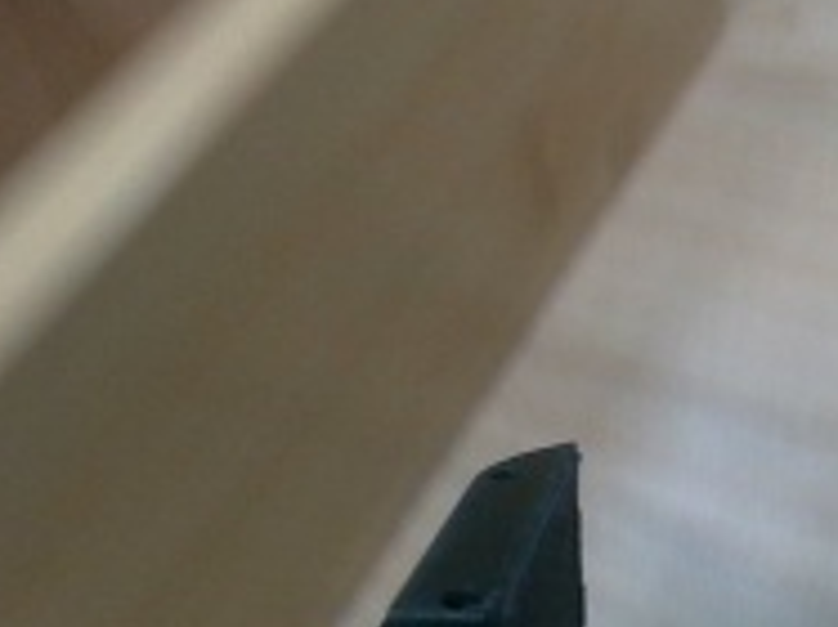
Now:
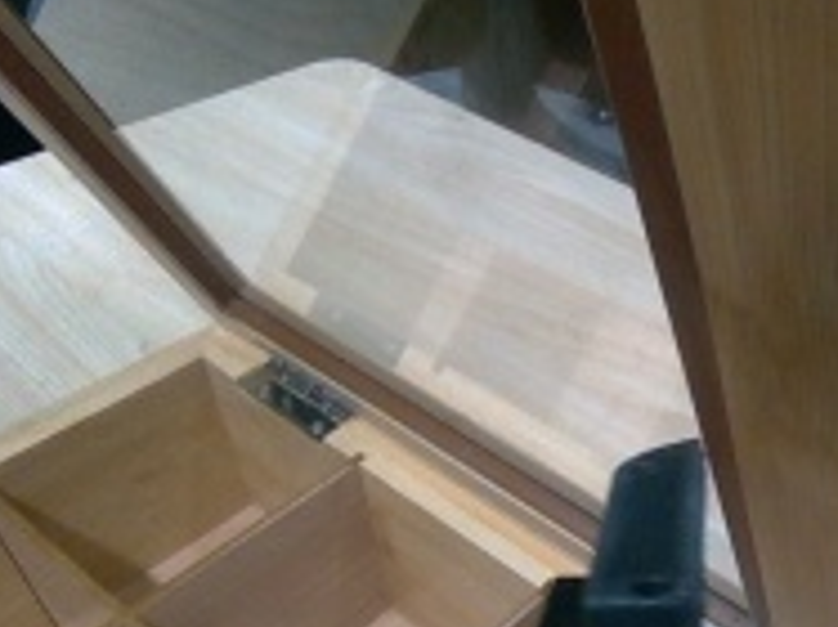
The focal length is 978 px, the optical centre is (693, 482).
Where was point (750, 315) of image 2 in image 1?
moved
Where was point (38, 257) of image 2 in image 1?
out of view
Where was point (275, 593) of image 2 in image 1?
out of view
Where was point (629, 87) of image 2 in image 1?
moved
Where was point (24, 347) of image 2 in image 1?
out of view
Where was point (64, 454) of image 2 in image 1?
out of view
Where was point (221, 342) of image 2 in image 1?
out of view
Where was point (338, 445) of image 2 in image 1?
out of view
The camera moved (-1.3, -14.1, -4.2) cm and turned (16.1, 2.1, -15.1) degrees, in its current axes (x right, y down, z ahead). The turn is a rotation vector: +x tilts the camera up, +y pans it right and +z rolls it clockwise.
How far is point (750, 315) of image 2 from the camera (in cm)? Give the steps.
Match in image 1: it moved, so can't triangulate
Estimated depth ≈ 10.4 cm
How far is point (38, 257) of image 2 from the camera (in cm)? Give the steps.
Match in image 1: out of view, so can't triangulate
Estimated depth ≈ 44.1 cm
